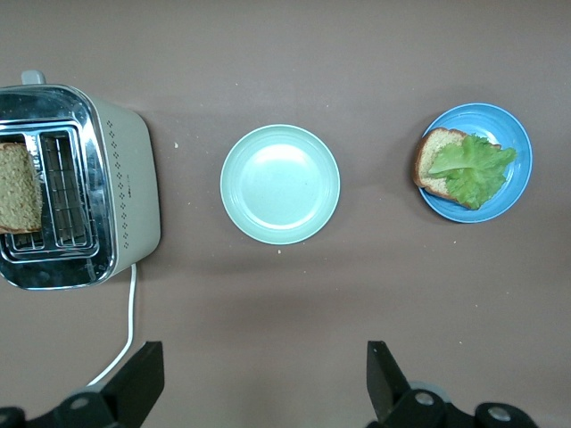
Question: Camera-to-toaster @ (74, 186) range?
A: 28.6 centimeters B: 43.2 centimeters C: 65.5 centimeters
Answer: B

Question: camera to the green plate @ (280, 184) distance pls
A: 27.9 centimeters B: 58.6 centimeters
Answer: B

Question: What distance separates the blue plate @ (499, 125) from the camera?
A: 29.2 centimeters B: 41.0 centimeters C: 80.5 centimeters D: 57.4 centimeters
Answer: D

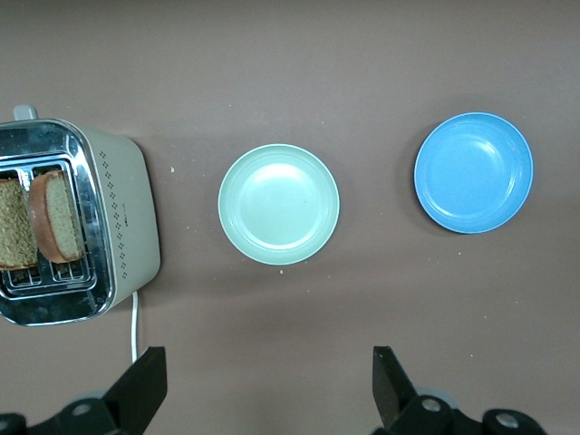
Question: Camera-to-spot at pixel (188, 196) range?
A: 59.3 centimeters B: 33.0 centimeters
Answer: A

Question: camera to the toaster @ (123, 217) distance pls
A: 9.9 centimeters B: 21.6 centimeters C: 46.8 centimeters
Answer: C

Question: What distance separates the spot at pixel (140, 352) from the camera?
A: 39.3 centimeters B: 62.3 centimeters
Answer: B

